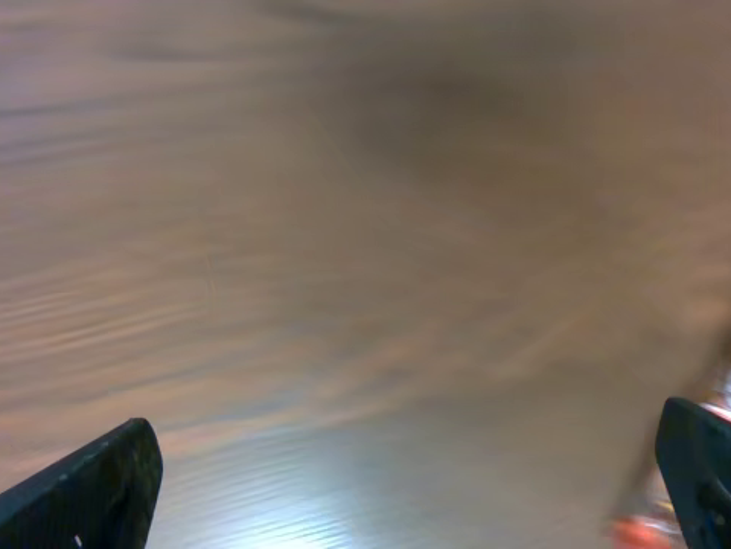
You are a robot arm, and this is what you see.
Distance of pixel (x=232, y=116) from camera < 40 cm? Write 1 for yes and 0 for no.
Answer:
1
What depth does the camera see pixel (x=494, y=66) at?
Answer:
About 31 cm
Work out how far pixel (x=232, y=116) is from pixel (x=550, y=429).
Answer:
About 27 cm
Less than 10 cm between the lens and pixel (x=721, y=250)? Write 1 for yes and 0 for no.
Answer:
0
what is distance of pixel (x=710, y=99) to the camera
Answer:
About 30 cm
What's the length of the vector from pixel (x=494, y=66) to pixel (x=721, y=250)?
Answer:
About 18 cm
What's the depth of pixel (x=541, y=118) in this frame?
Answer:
About 31 cm
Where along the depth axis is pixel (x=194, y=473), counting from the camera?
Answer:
About 29 cm
